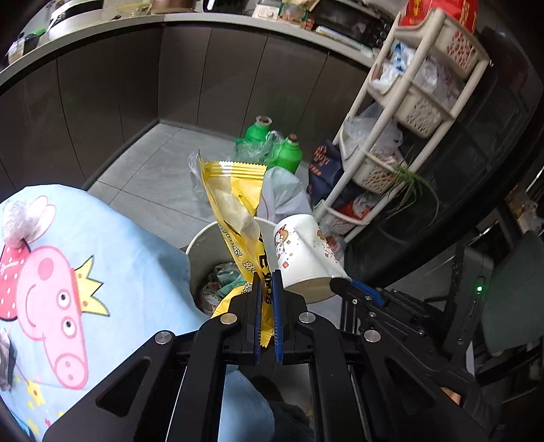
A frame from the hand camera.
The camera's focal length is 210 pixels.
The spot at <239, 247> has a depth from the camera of 120 millimetres.
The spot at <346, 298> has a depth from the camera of 192 millimetres.
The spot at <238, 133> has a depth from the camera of 1175 millimetres.
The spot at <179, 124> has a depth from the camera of 1180 millimetres.
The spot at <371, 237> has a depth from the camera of 838 millimetres.
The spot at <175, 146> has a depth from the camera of 1097 millimetres.
